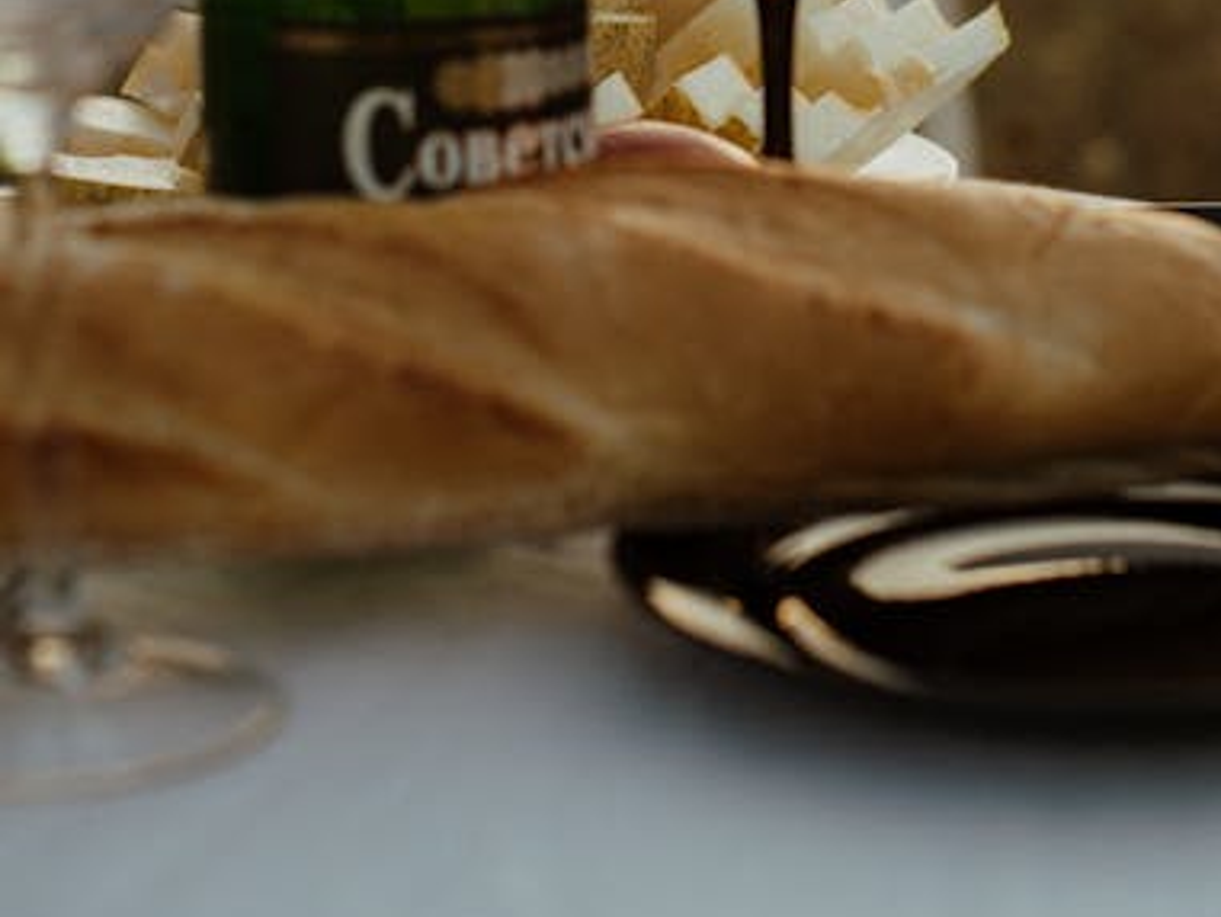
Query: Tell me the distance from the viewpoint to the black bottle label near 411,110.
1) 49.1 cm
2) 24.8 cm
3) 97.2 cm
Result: 3
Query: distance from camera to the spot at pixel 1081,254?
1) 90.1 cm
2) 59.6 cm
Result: 1
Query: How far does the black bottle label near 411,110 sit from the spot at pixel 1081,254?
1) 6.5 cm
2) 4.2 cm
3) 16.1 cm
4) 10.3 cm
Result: 3
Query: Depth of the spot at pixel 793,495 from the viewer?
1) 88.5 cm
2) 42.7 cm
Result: 1
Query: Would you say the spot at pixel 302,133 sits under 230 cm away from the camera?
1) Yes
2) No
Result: 1
